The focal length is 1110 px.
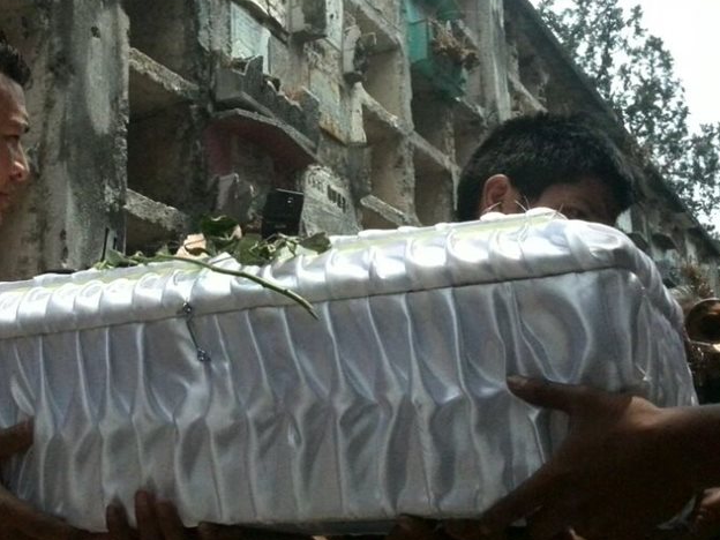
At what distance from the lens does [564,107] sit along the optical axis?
652 inches

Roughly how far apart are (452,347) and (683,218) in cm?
1969

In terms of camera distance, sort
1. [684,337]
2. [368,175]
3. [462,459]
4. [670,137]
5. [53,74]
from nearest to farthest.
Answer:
[462,459] → [684,337] → [53,74] → [368,175] → [670,137]

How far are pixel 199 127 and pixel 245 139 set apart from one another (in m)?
0.50

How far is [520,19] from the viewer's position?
49.3 ft

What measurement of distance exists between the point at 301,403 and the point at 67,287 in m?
0.44

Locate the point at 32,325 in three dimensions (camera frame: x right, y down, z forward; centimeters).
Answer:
(-44, 8, 148)

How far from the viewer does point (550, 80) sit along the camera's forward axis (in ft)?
52.8

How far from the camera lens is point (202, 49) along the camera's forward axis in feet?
26.2

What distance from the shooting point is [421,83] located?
40.4ft

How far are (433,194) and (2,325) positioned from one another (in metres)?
10.9

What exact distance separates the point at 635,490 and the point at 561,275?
0.78ft

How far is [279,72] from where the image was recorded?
9.04 metres

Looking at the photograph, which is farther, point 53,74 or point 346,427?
point 53,74

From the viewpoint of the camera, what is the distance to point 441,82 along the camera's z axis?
12.1m

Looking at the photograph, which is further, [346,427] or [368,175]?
[368,175]

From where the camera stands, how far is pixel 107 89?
661 centimetres

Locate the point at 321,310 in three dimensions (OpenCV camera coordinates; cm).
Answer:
(-5, 5, 133)

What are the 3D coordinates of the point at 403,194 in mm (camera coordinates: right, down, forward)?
(421, -745, 10996)

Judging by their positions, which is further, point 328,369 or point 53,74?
point 53,74

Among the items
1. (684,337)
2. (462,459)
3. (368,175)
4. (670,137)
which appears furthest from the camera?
(670,137)

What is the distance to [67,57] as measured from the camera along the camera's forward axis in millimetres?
6383

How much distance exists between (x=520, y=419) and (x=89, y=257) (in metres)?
5.22
